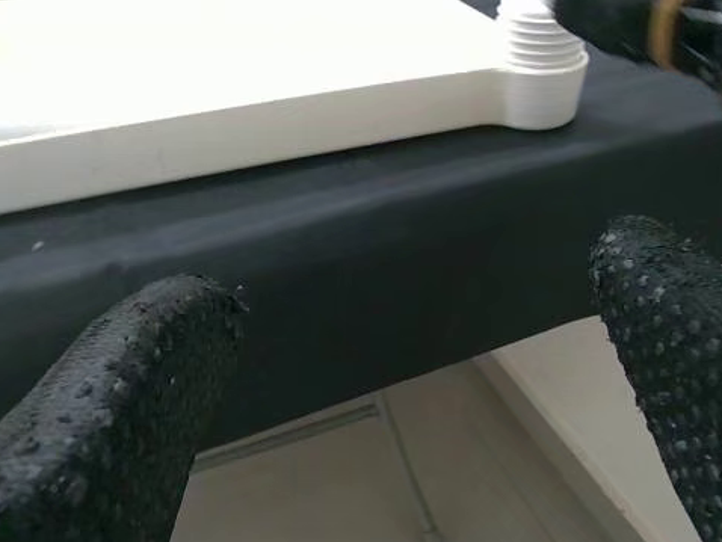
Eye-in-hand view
[request] Distance of the point at x=24, y=224 from the lens?
a) 62.3 cm b) 41.1 cm c) 17.9 cm d) 27.1 cm
[reply] d
[request] Distance of the point at x=44, y=2 from the lens?
a) 47.3 cm b) 93.7 cm
[reply] a
[request] Distance of the point at x=468, y=133 from the lens?
a) 32.3 cm b) 61.8 cm
[reply] a
[request] Distance of the point at x=17, y=145 from the lens?
a) 17.9 cm b) 26.5 cm c) 39.4 cm d) 58.4 cm
[reply] b
[request] Distance of the point at x=527, y=101 from the lens?
a) 45.2 cm b) 31.7 cm
[reply] b
[request] Distance of the point at x=472, y=218 from the lens?
a) 27.4 cm b) 51.7 cm
[reply] a
[request] The point at x=468, y=133 is how far from the point at x=527, y=101?
a) 3.5 cm b) 1.4 cm c) 5.5 cm d) 2.2 cm
[reply] a
